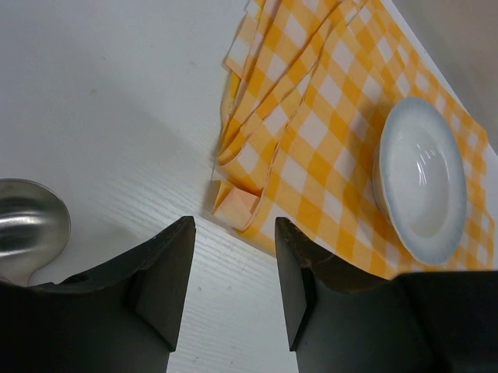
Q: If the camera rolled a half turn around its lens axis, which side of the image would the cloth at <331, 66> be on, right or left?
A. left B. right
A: A.
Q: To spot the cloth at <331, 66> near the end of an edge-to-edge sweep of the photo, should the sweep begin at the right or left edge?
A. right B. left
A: B.
